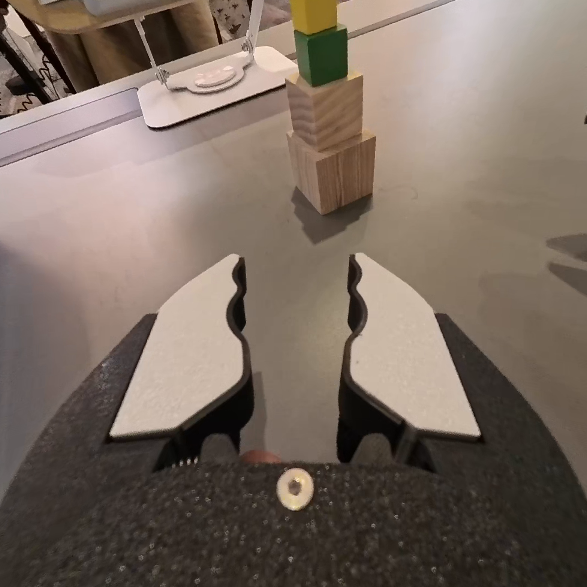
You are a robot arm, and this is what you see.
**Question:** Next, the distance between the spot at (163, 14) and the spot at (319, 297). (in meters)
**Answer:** The spot at (163, 14) and the spot at (319, 297) are 1.672 meters apart.

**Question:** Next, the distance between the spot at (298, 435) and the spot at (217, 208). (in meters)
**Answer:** The spot at (298, 435) and the spot at (217, 208) are 0.203 meters apart.

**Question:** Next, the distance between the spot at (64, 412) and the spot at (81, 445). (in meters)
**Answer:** The spot at (64, 412) and the spot at (81, 445) are 0.010 meters apart.

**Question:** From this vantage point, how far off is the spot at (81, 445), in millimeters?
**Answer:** From the lens, the spot at (81, 445) is about 61 millimeters away.

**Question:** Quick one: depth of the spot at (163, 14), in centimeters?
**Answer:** From where the picture was taken, the spot at (163, 14) is about 123.4 centimeters away.

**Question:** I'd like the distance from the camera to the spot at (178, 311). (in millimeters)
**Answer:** The z-distance from the camera to the spot at (178, 311) is 93 millimeters.

